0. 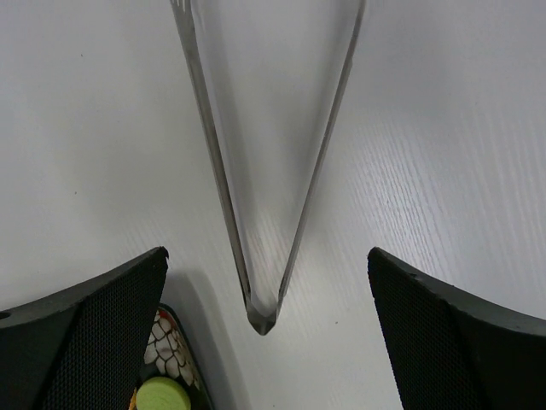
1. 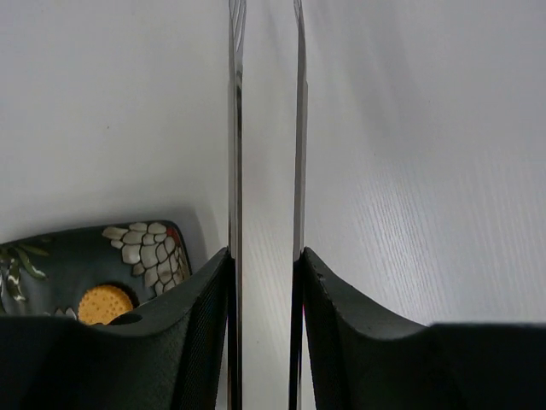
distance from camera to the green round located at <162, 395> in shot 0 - 25.5 cm
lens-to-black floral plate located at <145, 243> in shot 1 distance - 27.7 cm
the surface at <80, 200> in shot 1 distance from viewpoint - 29.9 cm
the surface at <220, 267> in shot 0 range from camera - 25.0 cm
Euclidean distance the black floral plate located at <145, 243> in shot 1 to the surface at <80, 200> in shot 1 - 8.0 cm
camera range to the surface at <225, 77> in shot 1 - 27.8 cm
